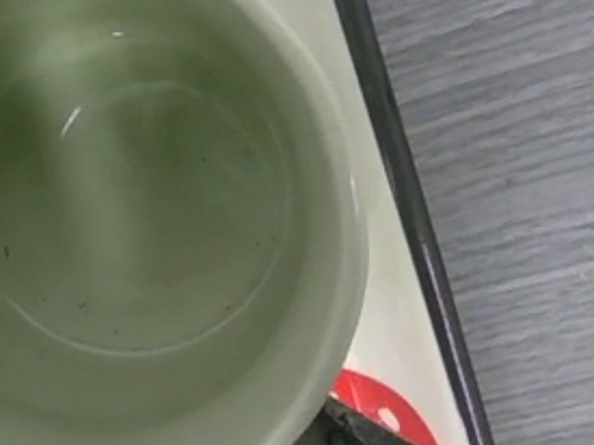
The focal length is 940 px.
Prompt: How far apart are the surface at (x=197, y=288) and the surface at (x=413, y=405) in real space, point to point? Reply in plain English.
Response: Looks like 0.055 meters.

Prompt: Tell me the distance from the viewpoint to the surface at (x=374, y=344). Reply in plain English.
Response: 0.208 meters, roughly.

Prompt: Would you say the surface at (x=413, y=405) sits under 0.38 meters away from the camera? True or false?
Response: True.

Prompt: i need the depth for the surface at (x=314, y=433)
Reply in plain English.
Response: It's about 0.139 meters away.

